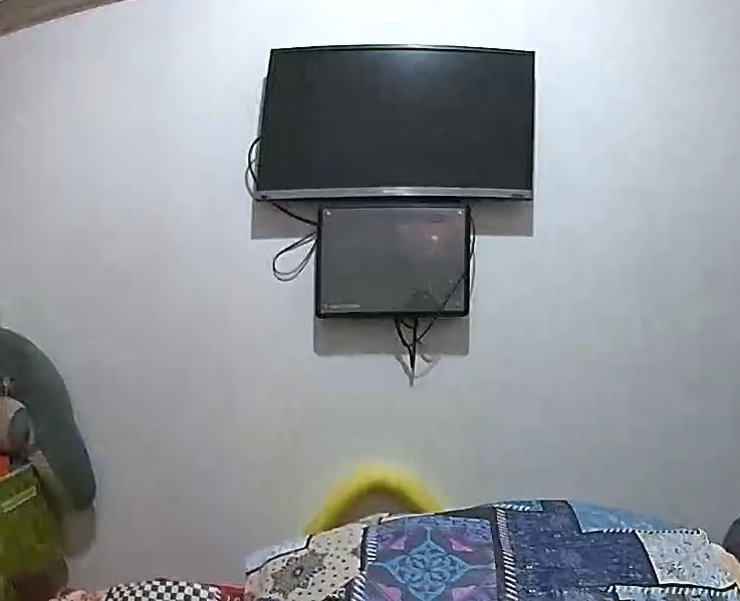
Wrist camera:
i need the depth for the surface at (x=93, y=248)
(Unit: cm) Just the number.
170.6
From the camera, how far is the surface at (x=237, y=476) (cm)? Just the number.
165.8
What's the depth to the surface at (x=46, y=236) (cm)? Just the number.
171.7
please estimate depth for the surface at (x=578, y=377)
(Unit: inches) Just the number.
64.1
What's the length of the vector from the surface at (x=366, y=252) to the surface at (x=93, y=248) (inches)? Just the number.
32.6
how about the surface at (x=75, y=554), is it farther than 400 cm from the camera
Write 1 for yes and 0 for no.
0
